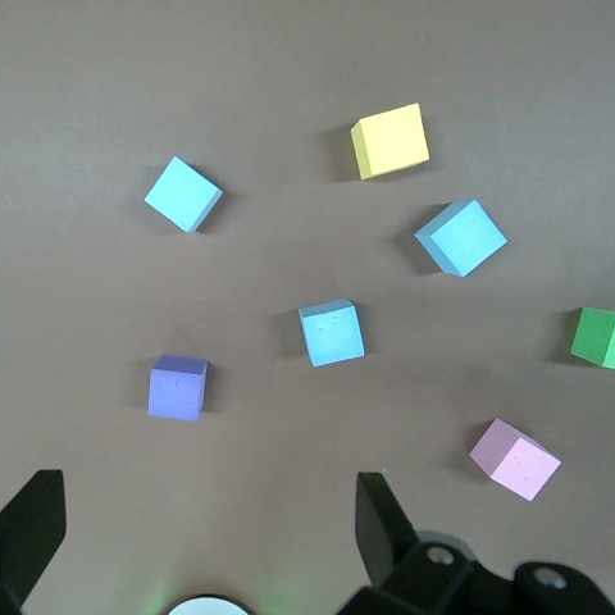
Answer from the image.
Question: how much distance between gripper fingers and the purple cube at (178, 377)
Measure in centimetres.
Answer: Close to 42.7 centimetres.

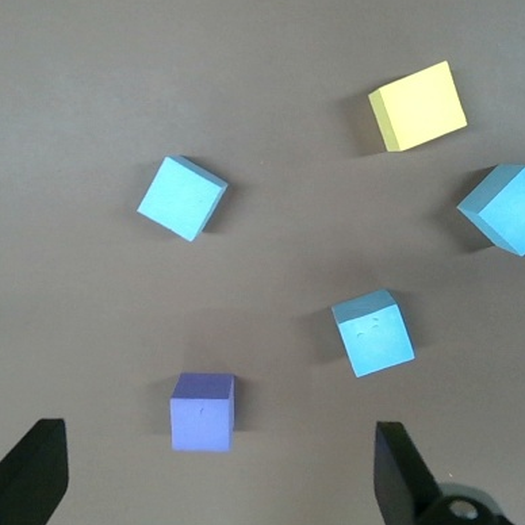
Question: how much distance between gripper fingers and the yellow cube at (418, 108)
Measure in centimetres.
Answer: Close to 38.9 centimetres.

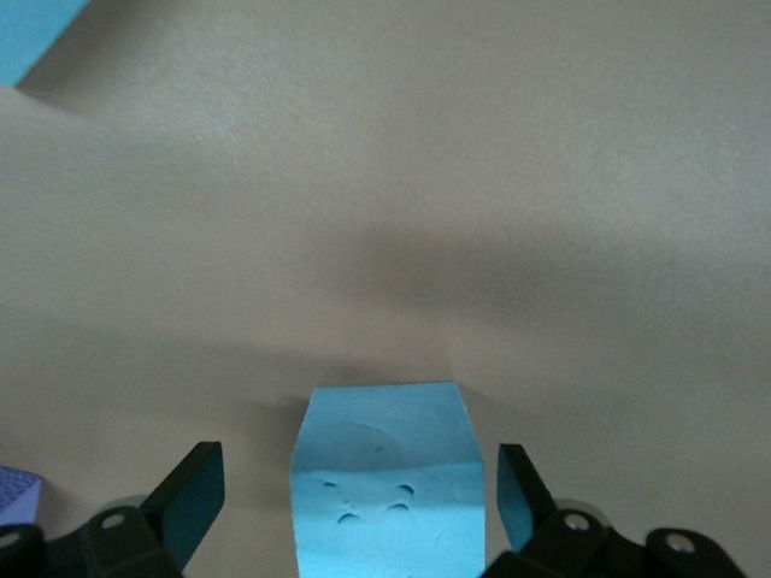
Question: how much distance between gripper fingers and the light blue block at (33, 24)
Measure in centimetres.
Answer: Close to 18.6 centimetres.

